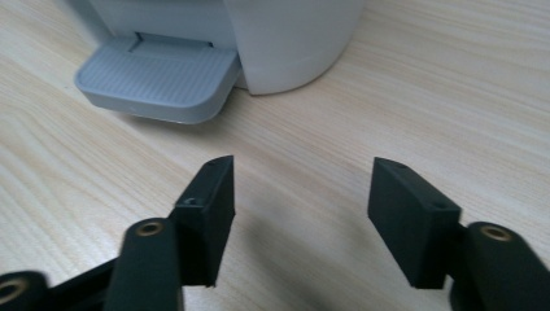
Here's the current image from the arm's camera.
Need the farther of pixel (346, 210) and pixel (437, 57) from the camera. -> pixel (437, 57)
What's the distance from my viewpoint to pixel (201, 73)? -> 12 centimetres
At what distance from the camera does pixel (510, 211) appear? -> 11 centimetres
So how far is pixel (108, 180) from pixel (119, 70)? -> 5 centimetres
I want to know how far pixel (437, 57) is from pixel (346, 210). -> 11 centimetres
